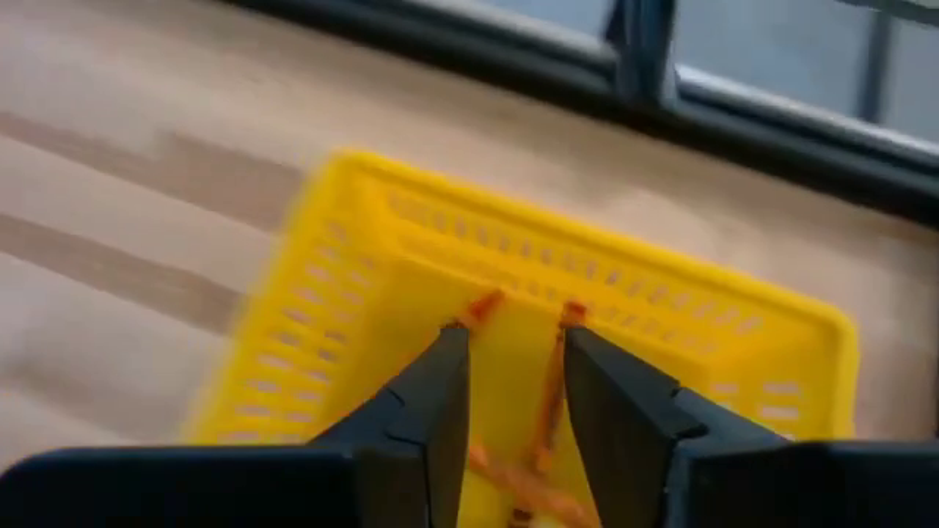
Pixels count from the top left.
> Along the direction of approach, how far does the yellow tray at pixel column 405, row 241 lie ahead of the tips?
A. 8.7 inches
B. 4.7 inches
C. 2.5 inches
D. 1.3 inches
C.
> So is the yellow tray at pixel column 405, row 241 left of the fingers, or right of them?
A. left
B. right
A.
